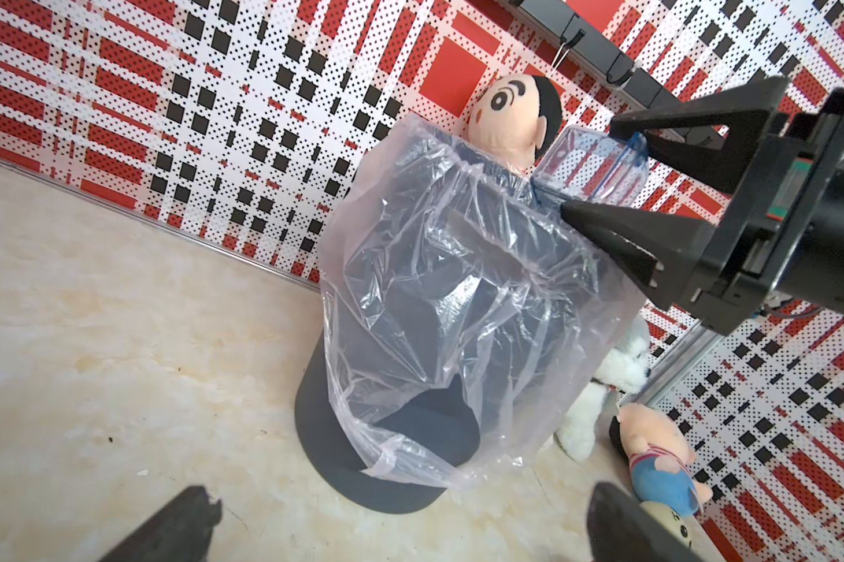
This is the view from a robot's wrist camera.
[INFO] distance camera to the tray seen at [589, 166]: 9.4 inches.
[INFO] side offset from the fingertips to the tray: Right: 4.6 inches.
[INFO] in-hand camera vertical offset from the gripper's centerline to the tray: Up: 1.6 inches.
